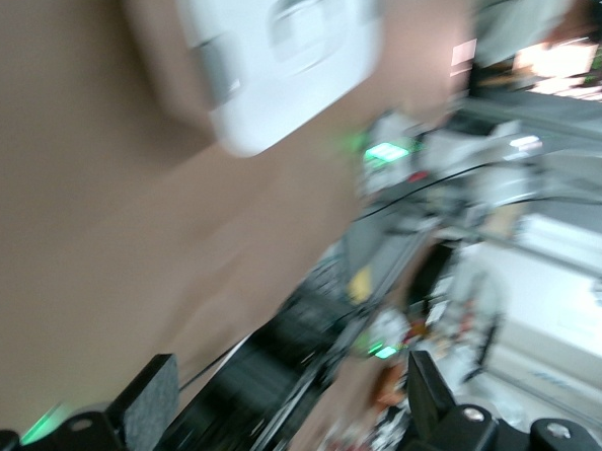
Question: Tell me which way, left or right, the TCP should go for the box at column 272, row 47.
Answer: left

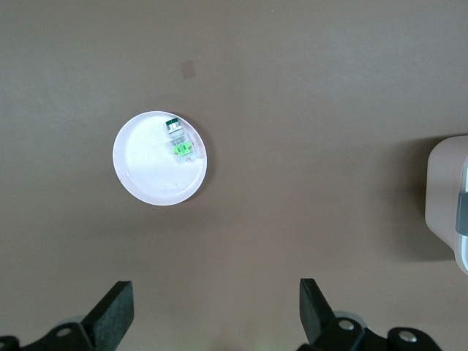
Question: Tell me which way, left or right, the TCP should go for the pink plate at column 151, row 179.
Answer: left

